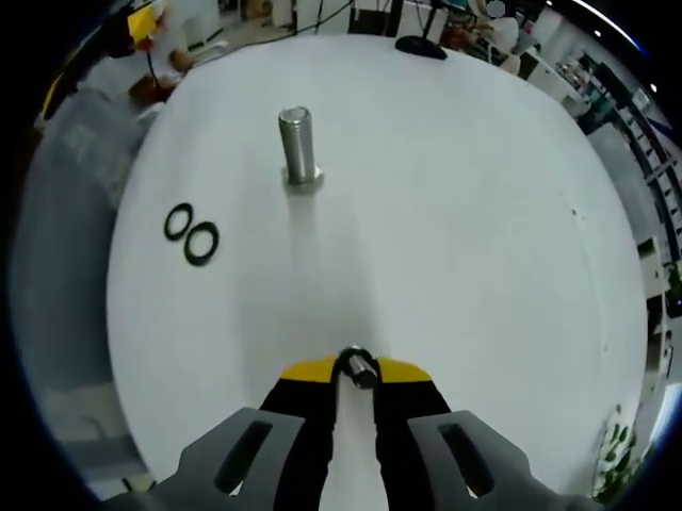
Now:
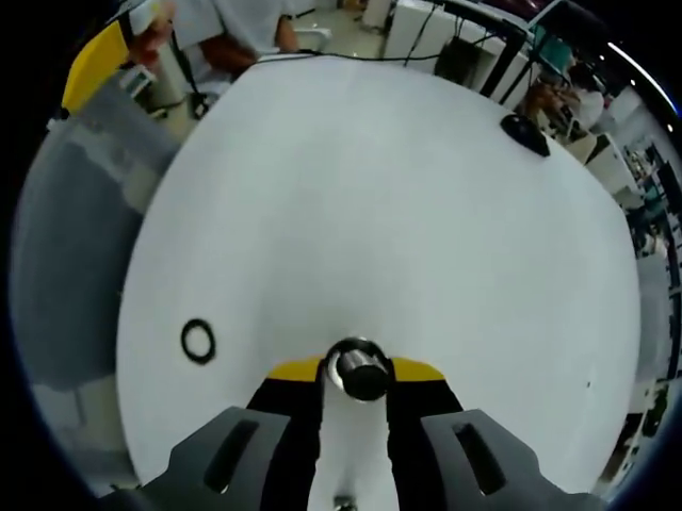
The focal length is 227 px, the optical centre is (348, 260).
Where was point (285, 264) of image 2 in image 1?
[247, 145]
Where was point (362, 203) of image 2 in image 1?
[294, 104]
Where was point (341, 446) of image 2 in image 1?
[327, 261]
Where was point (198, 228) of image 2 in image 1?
[180, 156]
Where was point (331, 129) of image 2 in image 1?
[264, 80]
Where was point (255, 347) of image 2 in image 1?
[232, 199]
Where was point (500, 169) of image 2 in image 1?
[400, 70]
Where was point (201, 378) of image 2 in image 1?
[188, 249]
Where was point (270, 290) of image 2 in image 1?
[239, 161]
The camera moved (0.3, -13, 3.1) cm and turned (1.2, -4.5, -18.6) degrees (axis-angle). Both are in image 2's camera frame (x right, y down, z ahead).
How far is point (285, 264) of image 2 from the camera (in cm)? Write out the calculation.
Match in image 1: (247, 145)
Lens distortion: too large to triangulate
Estimated depth ≈ 15.6 cm
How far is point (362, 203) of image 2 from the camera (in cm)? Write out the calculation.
Match in image 1: (294, 104)
Lens distortion: too large to triangulate
Estimated depth ≈ 17.6 cm
